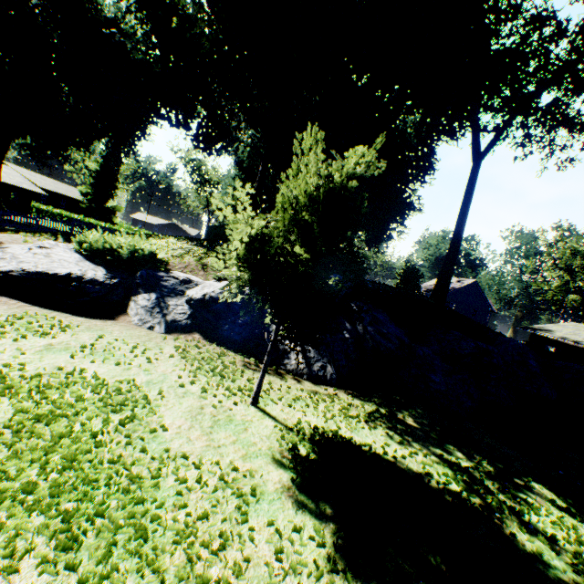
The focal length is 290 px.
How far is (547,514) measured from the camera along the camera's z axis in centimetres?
483

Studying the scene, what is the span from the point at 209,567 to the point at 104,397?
9.53 feet

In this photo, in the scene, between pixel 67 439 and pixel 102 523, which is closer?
pixel 102 523

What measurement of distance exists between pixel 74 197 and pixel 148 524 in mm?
70255

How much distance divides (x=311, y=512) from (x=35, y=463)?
3.07 meters

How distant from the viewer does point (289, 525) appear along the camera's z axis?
3.24 meters

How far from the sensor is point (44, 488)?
9.16 ft

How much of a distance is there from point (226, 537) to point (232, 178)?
3777 centimetres

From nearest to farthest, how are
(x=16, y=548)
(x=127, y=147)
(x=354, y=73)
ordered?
(x=16, y=548) < (x=354, y=73) < (x=127, y=147)

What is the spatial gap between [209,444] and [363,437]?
3025 millimetres

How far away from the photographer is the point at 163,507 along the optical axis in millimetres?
3002

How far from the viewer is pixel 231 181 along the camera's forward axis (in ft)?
124

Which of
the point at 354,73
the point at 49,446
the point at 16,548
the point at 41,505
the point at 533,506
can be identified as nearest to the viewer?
the point at 16,548

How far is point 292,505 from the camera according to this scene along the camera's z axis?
3.51 m

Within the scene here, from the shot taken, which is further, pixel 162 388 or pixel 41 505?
pixel 162 388

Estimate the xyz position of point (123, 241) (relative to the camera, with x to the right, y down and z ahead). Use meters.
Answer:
(-5.59, -1.68, 9.70)

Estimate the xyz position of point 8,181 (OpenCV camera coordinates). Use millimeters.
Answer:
(-35507, -13894, 36594)

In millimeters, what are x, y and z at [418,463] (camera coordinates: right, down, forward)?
(2298, 3111, 5309)

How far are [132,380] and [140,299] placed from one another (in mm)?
3860

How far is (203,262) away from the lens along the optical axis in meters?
11.3

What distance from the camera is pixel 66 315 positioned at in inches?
286

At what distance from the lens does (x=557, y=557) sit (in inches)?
157

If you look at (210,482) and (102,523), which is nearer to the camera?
(102,523)
